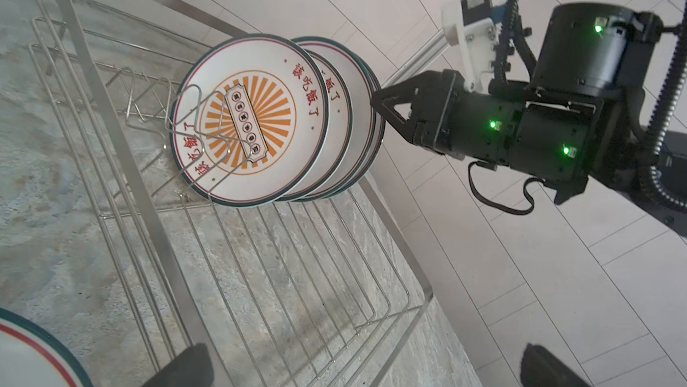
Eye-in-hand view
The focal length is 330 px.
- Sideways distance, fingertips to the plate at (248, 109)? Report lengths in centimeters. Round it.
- 13cm left, more or less.
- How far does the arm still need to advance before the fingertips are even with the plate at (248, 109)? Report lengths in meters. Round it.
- That'd be 0.30m.
